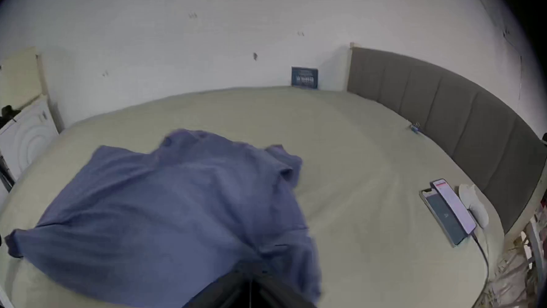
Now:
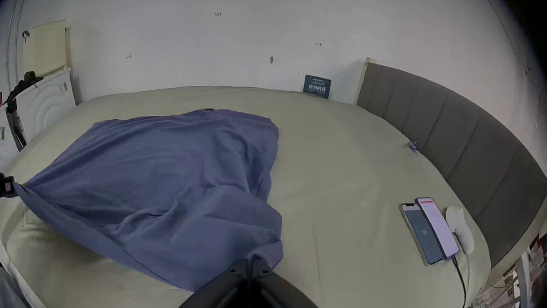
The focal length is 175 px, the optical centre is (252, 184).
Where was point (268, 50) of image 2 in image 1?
[250, 47]
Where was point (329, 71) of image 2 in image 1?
[314, 60]
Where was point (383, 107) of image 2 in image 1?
[375, 91]
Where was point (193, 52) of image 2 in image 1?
[172, 59]
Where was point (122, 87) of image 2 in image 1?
[103, 107]
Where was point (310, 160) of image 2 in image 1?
[328, 160]
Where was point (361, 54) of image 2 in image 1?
[345, 40]
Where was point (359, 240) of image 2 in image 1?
[395, 238]
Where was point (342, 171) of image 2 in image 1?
[361, 167]
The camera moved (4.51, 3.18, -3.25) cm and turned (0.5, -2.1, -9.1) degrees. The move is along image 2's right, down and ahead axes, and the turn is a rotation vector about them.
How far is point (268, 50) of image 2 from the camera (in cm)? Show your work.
Match in image 1: (250, 47)
Lens distortion: too large to triangulate
Depth ≈ 82.4 cm
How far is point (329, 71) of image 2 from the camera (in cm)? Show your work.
Match in image 1: (314, 60)
Lens distortion: too large to triangulate
Depth ≈ 87.3 cm
